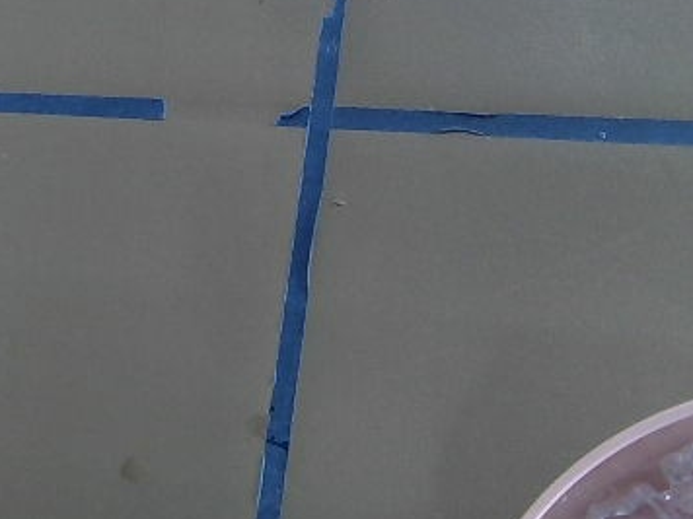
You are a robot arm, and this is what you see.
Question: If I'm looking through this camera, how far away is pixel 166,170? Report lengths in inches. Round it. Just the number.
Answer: 16

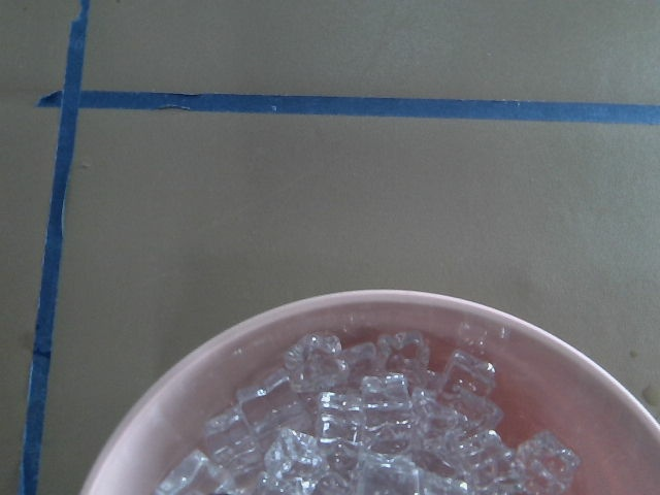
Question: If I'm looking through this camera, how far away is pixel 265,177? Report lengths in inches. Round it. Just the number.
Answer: 10

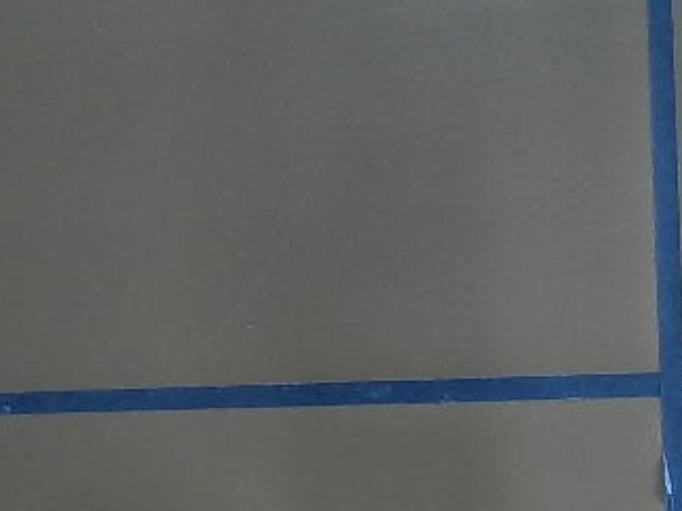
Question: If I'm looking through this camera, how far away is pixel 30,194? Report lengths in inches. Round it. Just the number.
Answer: 18

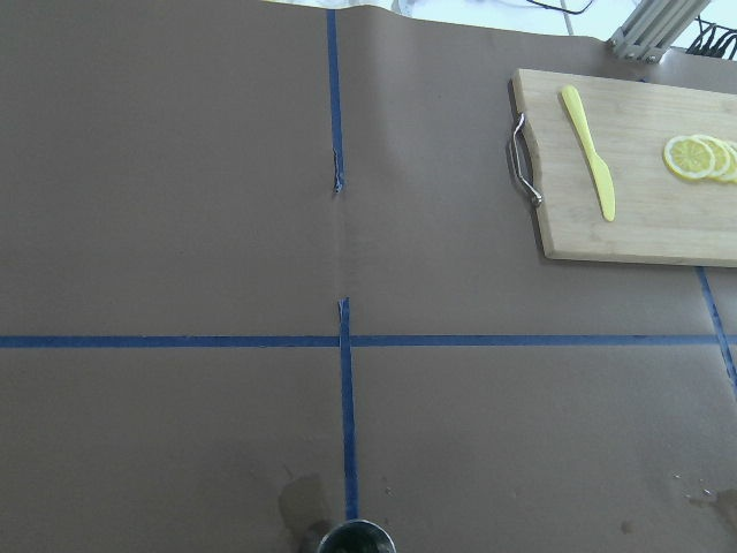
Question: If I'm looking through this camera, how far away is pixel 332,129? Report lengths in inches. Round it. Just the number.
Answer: 22

